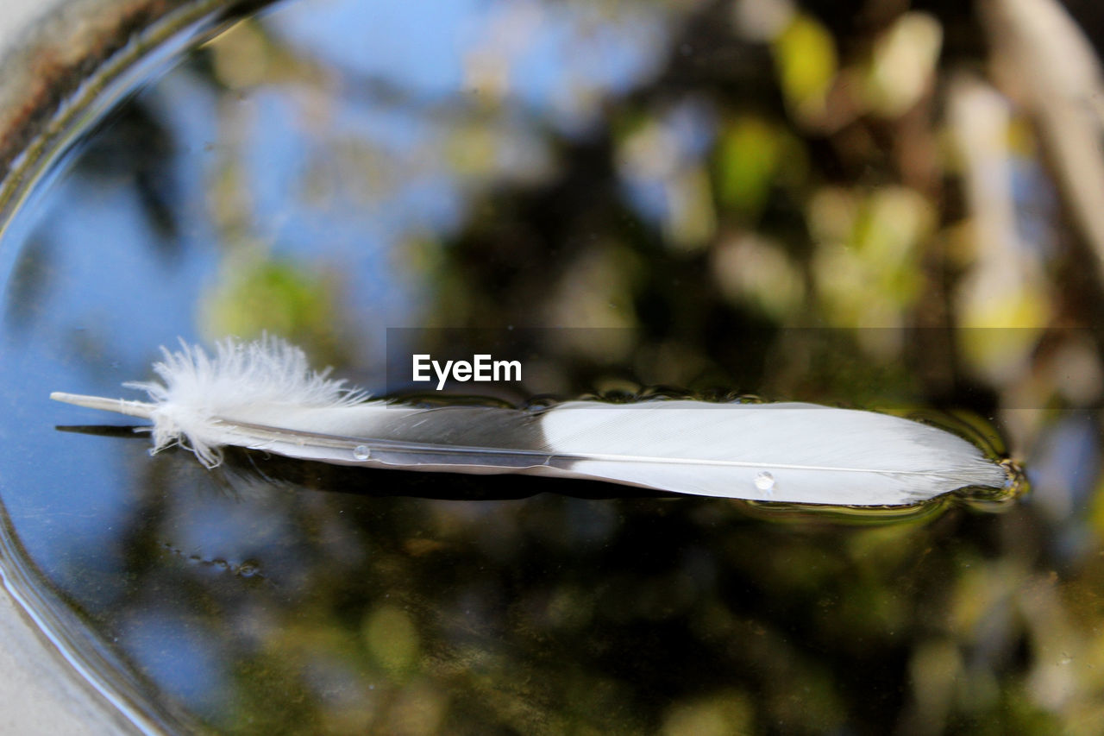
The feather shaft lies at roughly 0.13 m from the camera.
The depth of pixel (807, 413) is 0.13 m.
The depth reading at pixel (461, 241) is 0.14 m.
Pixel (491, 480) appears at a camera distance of 0.13 m.
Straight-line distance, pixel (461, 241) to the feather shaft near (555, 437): 0.03 m.
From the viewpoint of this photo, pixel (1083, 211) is 0.14 m away.
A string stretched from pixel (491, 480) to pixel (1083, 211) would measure 0.08 m.
